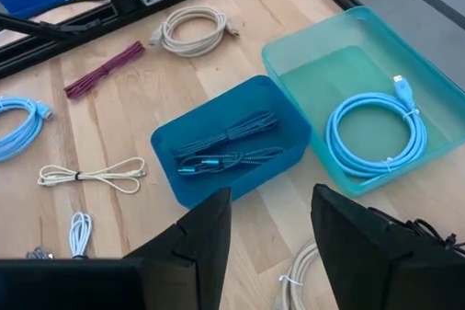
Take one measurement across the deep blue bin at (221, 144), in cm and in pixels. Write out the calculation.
Real size ≈ 13.5 cm
Edges: (210, 100), (256, 186)
Apparent size = √((256 − 210)² + (186 − 100)²) = 98 px
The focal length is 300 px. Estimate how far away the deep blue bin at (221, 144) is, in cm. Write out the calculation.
Distance from the camera = focal length × real size / apparent size = 300 × 13.5 / 98 = 41.3 cm
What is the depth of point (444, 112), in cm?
41.9
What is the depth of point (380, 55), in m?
0.487
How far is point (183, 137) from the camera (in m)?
0.431
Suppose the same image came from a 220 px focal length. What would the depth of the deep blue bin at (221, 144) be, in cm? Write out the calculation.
Distance from the camera = focal length × real size / apparent size = 220 × 13.5 / 98 = 30.3 cm
